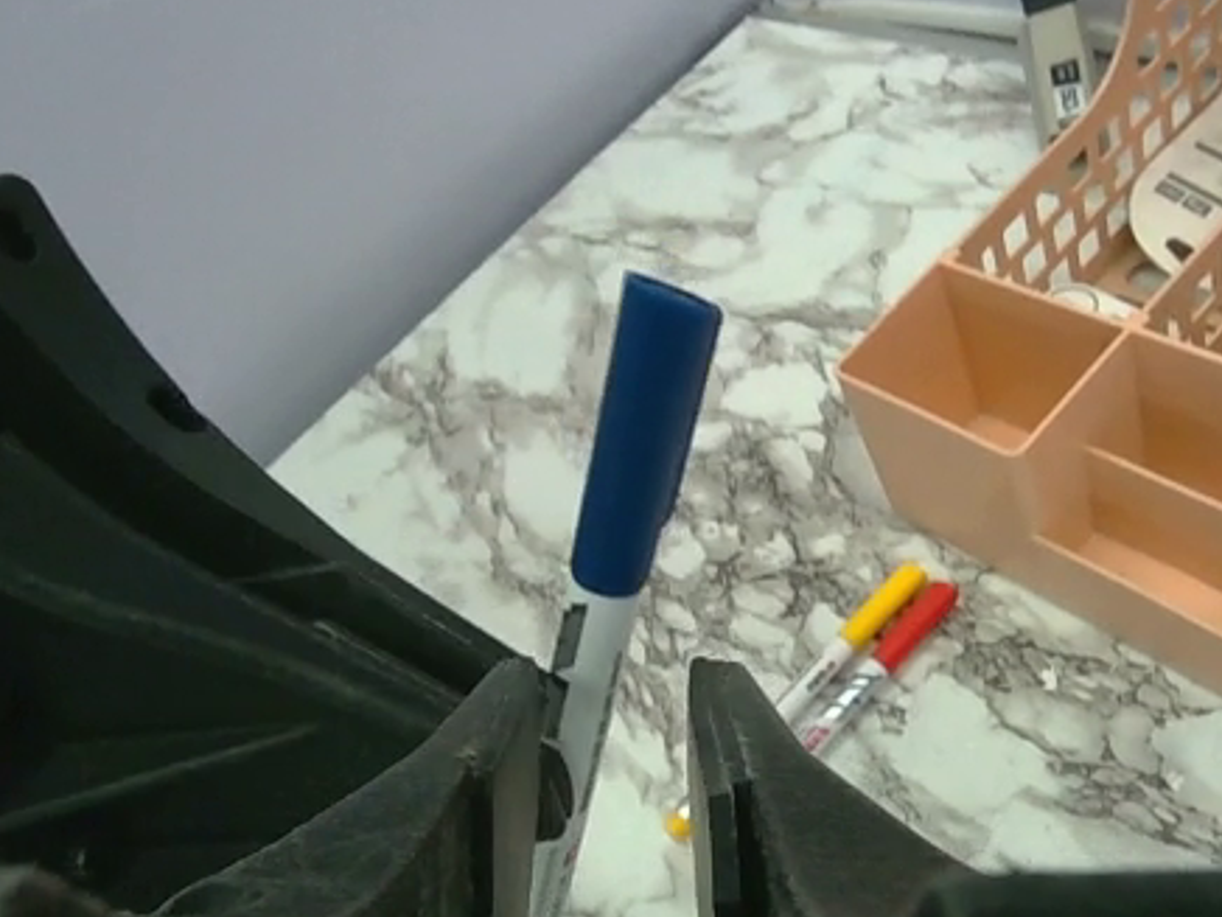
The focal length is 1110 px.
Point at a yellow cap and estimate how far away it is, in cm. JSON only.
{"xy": [906, 579], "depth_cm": 43.4}
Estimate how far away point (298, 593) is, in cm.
16.2
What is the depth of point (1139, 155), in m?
0.466
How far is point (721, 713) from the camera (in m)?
0.119
